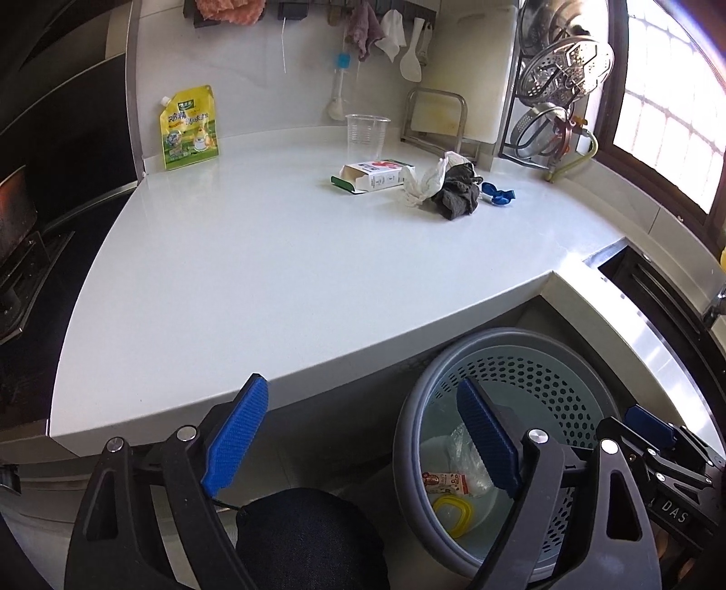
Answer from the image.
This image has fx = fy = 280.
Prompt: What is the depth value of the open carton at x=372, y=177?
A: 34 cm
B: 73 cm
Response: A

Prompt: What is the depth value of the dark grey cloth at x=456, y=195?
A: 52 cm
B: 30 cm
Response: B

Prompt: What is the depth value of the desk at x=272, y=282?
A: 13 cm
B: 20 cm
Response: B

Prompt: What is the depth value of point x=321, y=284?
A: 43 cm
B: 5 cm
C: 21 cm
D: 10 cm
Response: C

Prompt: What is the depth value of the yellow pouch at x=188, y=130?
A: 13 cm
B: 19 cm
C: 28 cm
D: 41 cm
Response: D

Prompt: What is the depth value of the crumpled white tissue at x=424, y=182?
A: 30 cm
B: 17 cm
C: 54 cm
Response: A

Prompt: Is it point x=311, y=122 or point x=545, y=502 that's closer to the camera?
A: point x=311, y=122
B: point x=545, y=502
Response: B

